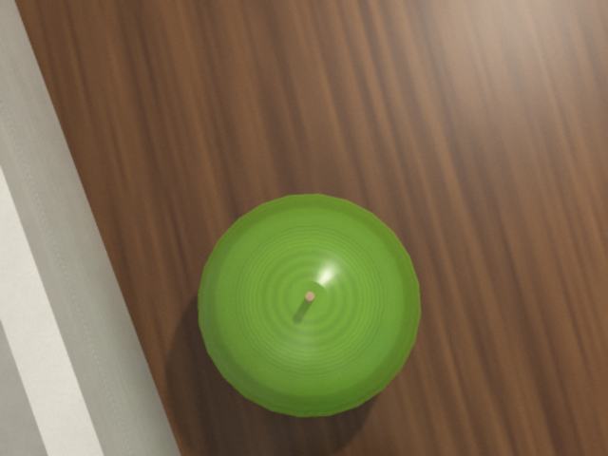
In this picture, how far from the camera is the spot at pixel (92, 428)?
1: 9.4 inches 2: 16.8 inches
1
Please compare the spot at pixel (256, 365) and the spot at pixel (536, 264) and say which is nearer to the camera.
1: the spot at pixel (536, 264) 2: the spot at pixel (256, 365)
2
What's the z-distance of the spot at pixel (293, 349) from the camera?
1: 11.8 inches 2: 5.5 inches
1
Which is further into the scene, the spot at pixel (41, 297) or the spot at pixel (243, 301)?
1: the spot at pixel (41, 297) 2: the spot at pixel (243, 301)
2
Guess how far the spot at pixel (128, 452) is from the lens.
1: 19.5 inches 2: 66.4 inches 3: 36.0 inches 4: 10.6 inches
4
